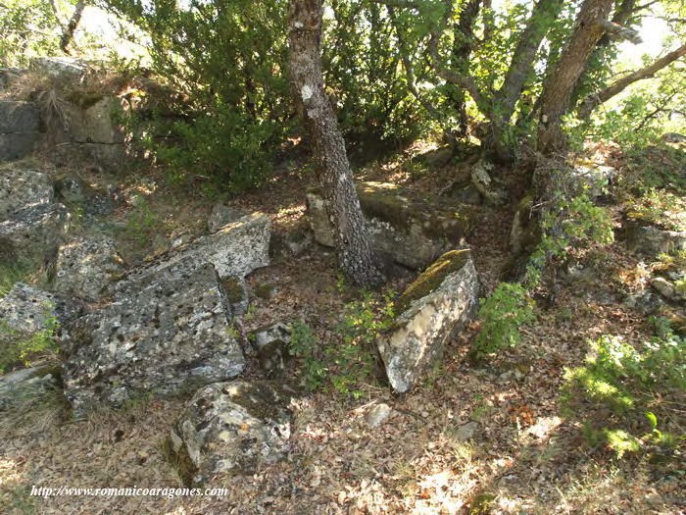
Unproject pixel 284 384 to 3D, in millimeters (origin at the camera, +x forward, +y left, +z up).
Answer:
(4836, 692, -1499)

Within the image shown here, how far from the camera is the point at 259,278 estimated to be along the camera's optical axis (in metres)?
6.64

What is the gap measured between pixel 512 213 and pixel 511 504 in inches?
188

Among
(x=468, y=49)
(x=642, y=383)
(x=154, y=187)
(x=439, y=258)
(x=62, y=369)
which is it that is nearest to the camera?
(x=642, y=383)

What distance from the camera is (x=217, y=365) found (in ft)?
15.5

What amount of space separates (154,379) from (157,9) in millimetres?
6921

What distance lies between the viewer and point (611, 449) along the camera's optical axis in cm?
354

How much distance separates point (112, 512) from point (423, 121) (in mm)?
8268

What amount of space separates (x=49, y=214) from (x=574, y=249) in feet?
30.1

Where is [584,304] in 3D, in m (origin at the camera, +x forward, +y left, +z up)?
(5.41, -3.20, -0.62)

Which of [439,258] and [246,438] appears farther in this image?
[439,258]

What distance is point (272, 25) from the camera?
7.70m

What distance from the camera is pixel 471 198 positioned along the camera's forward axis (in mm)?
7371

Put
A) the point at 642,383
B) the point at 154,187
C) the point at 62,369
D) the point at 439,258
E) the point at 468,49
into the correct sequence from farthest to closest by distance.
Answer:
the point at 154,187 → the point at 468,49 → the point at 439,258 → the point at 62,369 → the point at 642,383

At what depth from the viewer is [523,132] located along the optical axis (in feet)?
21.2

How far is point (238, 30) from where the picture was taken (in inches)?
299

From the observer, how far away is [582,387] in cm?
414

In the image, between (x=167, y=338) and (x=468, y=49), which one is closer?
(x=167, y=338)

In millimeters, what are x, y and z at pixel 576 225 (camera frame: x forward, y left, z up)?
(5105, -2927, 405)

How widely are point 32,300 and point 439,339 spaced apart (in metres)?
5.66

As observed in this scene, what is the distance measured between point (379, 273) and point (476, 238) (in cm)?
178

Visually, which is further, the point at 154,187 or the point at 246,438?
the point at 154,187

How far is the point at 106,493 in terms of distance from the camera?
3963 mm
